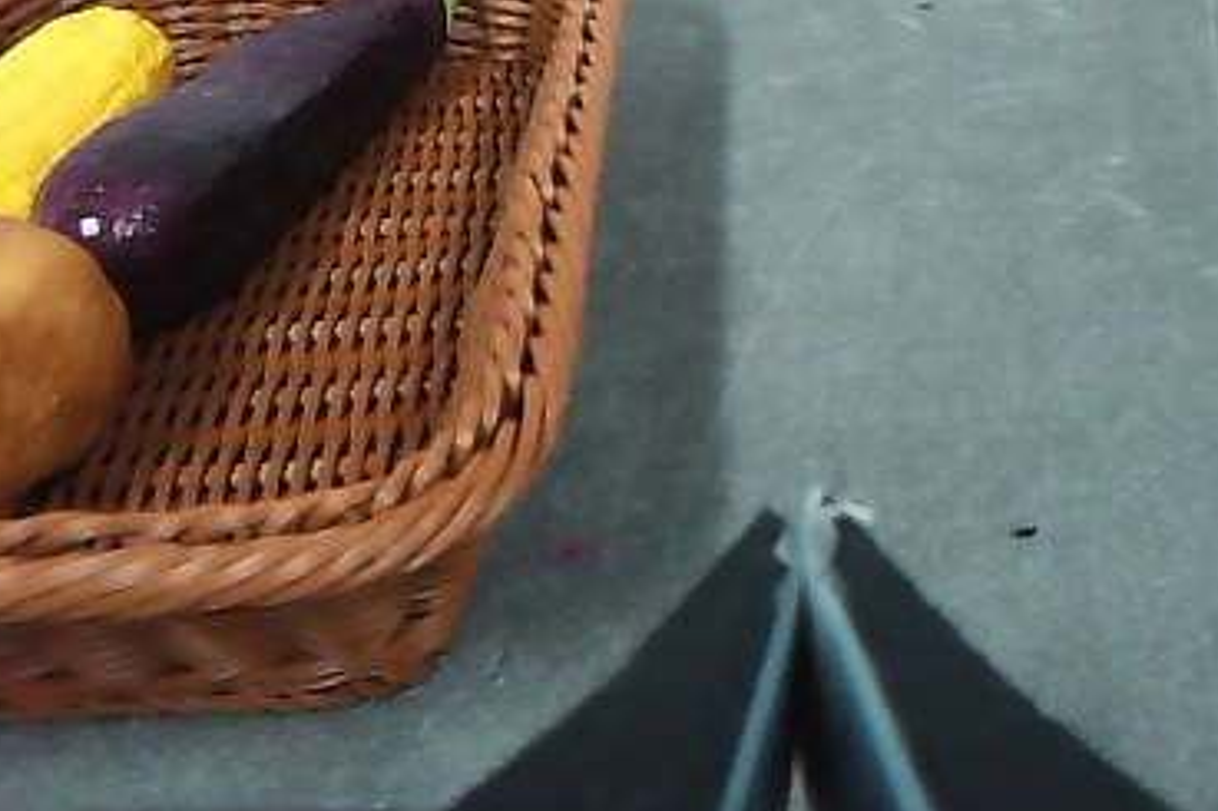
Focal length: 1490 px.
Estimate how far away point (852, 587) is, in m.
0.110
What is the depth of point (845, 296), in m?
0.361
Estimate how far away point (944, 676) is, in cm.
9.6
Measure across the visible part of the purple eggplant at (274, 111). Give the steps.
Real size ~ 3.9 cm
Edges: (222, 53), (333, 176)
Size in pixels = sqrt((333 - 222)**2 + (176 - 53)**2) = 166 px
